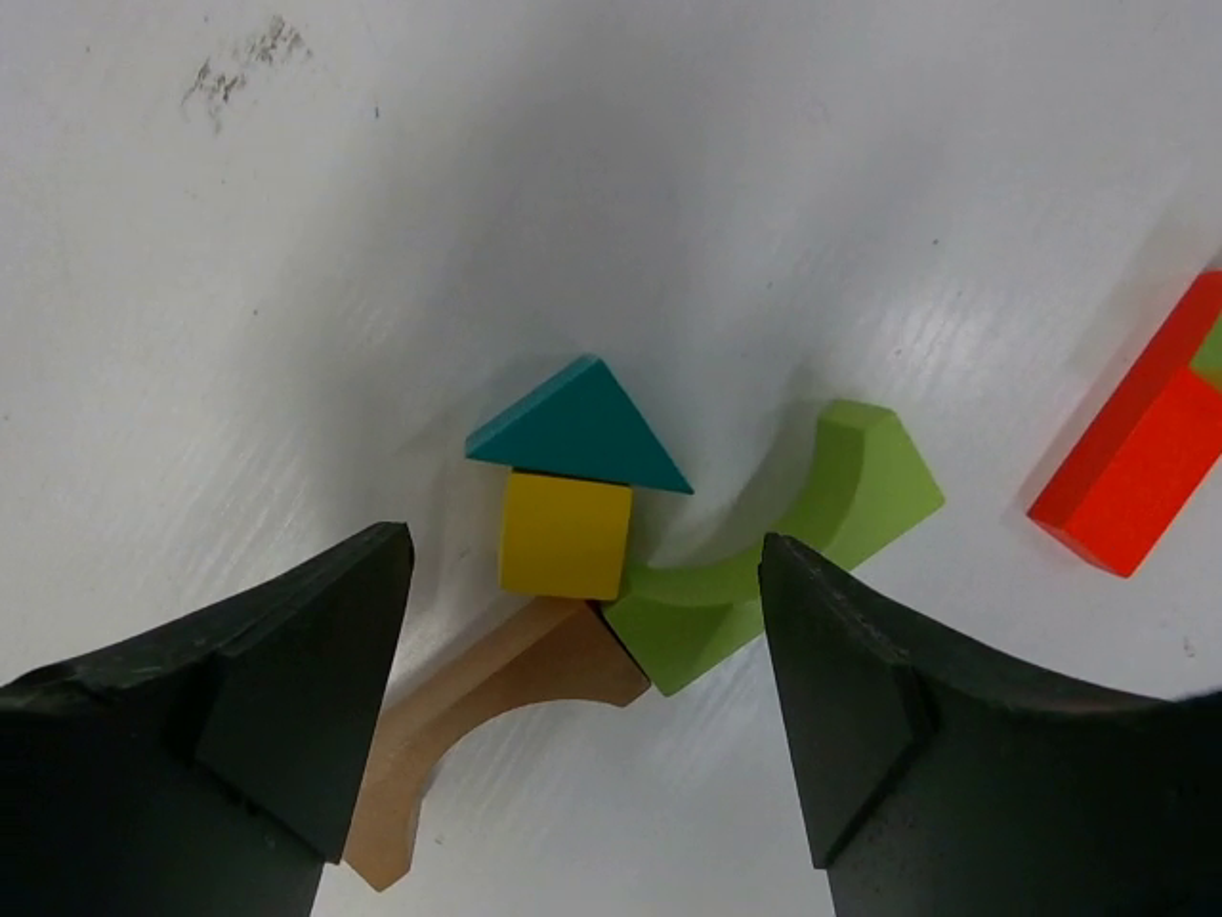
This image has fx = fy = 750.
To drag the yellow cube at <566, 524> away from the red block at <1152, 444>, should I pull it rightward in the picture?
No.
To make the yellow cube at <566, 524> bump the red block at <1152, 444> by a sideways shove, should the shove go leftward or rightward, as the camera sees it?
Rightward.
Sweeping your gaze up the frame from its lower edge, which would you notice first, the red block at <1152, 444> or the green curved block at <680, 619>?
The green curved block.
